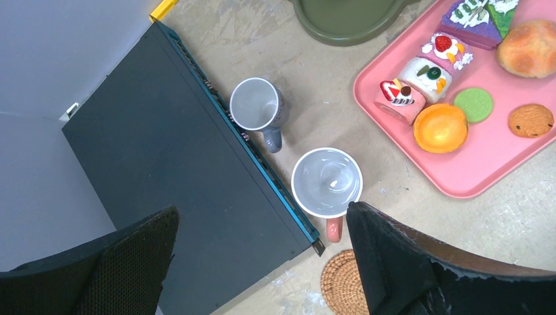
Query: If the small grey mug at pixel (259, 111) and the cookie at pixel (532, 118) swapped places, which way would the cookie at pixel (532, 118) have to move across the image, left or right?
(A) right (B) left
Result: B
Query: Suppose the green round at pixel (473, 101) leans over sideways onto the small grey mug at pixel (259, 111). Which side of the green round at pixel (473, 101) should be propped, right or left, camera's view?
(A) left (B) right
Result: A
